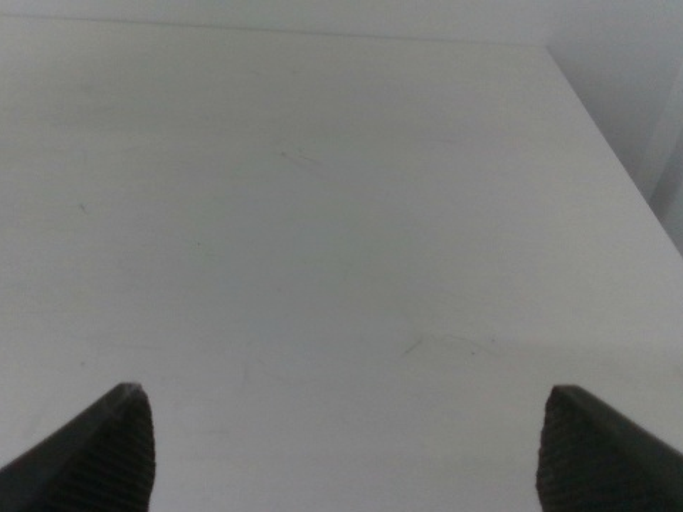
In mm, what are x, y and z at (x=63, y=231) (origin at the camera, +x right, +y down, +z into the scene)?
(-158, -14, 361)

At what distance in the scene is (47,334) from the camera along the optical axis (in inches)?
11.84

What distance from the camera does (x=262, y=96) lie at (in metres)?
0.516

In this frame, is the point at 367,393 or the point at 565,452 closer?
the point at 565,452

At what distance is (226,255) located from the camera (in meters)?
0.356

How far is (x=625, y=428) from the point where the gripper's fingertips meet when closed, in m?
0.046

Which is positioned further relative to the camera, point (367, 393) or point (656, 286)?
point (656, 286)

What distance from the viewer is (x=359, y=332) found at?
1.049ft

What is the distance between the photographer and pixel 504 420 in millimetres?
286

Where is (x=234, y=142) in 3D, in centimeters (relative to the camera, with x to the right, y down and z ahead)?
(-7.6, -8.0, 45.3)

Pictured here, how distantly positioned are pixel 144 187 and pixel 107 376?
153 mm

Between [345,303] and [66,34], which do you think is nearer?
[345,303]

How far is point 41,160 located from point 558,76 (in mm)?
447

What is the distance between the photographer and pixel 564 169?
18.23 inches

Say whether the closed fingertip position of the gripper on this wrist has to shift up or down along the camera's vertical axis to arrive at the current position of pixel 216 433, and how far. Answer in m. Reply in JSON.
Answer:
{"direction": "down", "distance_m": 0.042}

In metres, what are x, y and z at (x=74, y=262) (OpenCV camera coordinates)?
(-0.143, 0.003, 0.342)

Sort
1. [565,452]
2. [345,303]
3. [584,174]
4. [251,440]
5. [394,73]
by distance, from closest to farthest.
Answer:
1. [565,452]
2. [251,440]
3. [345,303]
4. [584,174]
5. [394,73]

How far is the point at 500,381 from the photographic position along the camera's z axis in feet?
0.993

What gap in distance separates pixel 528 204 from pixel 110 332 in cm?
27.0

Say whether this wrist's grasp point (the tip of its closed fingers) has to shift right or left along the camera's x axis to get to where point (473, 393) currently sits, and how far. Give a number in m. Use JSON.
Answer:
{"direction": "right", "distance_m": 0.058}

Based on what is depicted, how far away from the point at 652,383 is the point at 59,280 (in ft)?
0.975

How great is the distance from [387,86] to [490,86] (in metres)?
0.092

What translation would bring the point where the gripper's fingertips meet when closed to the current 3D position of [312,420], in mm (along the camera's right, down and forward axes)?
(-14, 39, 157)

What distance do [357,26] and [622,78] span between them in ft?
0.922

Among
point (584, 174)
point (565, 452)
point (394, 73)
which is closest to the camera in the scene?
point (565, 452)

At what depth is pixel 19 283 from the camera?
32.6 cm

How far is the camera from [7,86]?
0.494m
